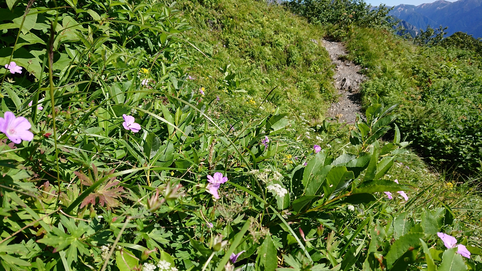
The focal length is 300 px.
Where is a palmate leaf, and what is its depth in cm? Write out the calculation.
Position in the image: (101, 190)
Opposite edges: (74, 173), (118, 201)
Span in the image = sqrt((118 - 74)^2 + (201 - 173)^2) = 52 px
Physical span ≈ 6.5 cm
Depth = focal length * physical span / span in the image = 300 * 6.5 / 52 = 37.5 cm
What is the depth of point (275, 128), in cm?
51.2
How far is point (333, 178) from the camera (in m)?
0.36
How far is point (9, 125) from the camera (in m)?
0.27
